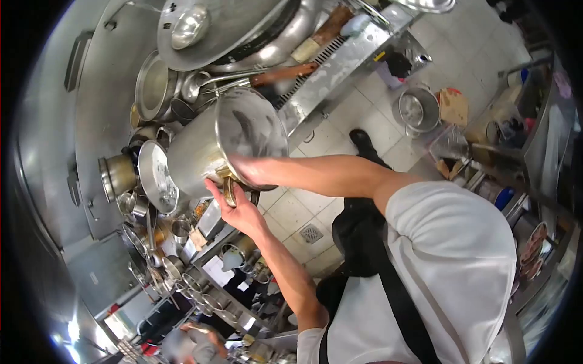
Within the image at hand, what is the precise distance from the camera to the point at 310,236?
154.6cm

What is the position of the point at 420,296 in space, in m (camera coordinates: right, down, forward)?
(0.109, 0.106, 0.120)

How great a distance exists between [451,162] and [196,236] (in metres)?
1.39

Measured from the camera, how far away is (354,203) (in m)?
0.55

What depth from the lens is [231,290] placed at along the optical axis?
1.71 meters

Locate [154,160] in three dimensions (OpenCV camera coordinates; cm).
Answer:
(-55.7, -7.3, 56.2)

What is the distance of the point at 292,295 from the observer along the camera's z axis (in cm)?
35.6

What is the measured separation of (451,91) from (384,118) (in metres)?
0.52

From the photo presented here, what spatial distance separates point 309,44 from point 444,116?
2.823ft

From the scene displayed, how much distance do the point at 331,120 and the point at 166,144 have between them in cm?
98.7

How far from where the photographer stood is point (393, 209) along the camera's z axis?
0.23 m

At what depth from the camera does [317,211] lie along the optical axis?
1.48 m

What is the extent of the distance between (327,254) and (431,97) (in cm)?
144.3

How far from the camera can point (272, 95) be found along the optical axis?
0.57m

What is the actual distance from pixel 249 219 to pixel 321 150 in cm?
98.7

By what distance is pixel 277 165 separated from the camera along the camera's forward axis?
0.36 meters

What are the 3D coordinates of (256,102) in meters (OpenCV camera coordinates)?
(-0.122, -0.215, 0.482)

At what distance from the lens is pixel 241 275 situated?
6.588 feet
